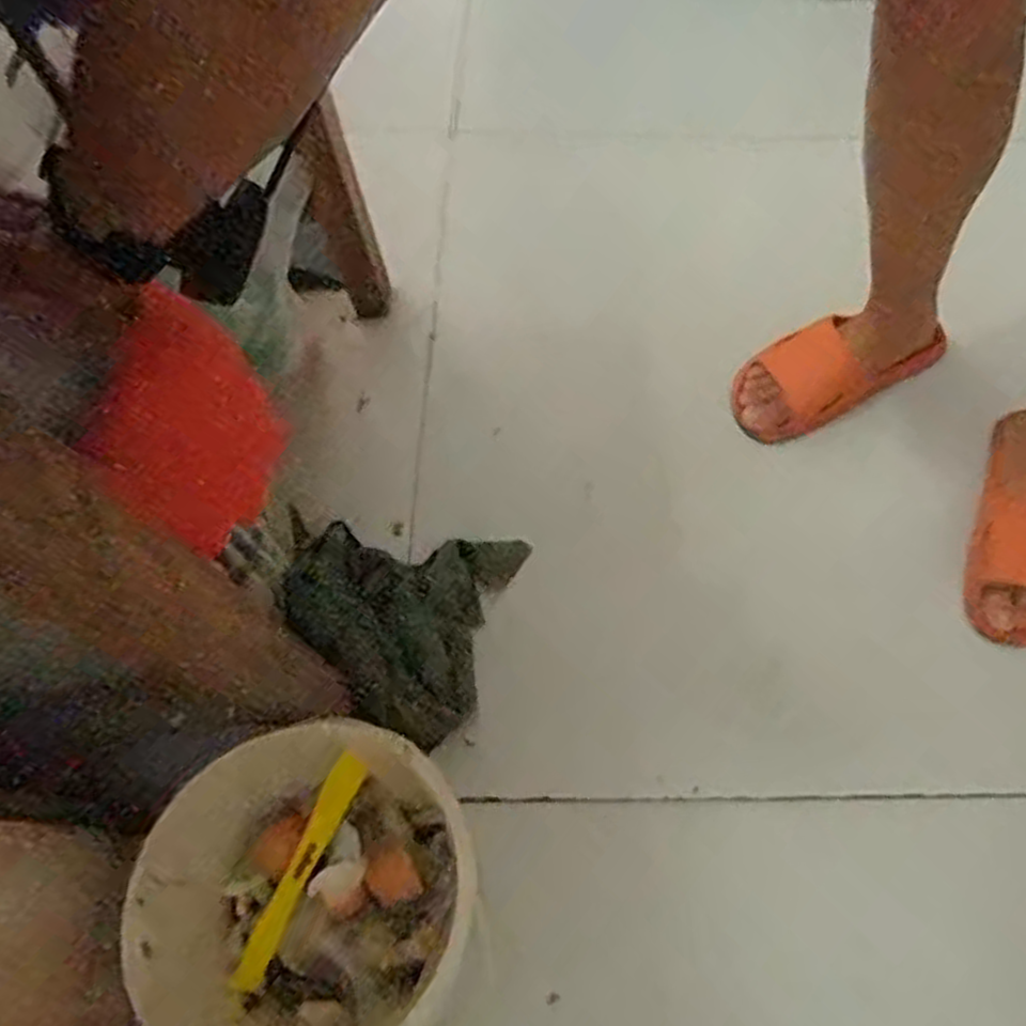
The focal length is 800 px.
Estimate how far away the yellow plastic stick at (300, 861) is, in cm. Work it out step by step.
Opposite edges: (356, 757), (236, 993)
Actual size ≈ 18.1 cm
Size in the image = √((356 − 236)² + (993 − 757)²) = 265 px
Distance from the camera = focal length × actual size / size in the image = 800 × 18.1 / 265 = 54.6 cm
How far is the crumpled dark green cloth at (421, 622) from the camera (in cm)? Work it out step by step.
Opposite edges: (502, 540), (427, 753)
Actual size ≈ 20.0 cm
Size in the image = √((502 − 427)² + (753 − 540)²) = 226 px
Distance from the camera = focal length × actual size / size in the image = 800 × 20.0 / 226 = 70.8 cm
